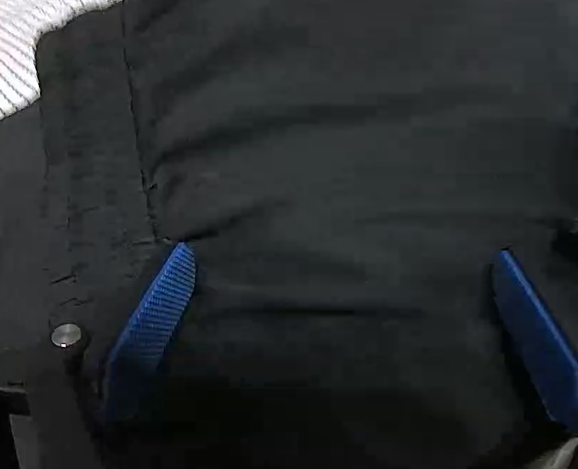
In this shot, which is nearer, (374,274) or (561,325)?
(561,325)

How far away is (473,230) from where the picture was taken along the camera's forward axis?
0.434 feet

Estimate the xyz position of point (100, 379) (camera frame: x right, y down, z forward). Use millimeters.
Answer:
(-35, 29, 74)

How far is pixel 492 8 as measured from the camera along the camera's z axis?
161 mm

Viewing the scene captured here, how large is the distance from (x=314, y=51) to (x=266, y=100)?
0.03 metres

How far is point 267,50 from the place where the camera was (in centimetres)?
17.0

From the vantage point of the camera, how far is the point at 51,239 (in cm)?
15.4

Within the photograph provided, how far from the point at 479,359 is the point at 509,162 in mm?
69

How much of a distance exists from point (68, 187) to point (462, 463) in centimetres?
16.7

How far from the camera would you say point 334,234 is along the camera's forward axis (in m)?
0.14

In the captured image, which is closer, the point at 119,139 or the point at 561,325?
the point at 561,325

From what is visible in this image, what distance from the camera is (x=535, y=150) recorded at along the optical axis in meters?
0.14

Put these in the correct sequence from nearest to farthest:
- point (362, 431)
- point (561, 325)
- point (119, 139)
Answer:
point (561, 325)
point (362, 431)
point (119, 139)

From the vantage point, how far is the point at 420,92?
15.0cm

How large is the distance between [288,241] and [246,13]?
0.11 metres

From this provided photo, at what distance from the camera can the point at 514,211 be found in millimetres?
132

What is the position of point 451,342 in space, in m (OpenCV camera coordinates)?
(0.045, 0.033, 0.119)

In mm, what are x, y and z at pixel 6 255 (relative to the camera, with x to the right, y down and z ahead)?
(-118, 15, 155)

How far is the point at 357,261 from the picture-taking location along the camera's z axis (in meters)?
0.14

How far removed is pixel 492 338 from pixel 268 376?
0.07m

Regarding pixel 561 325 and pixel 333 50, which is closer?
pixel 561 325

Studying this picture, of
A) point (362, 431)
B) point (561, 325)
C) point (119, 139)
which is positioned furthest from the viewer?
point (119, 139)

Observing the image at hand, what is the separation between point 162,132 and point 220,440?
112mm
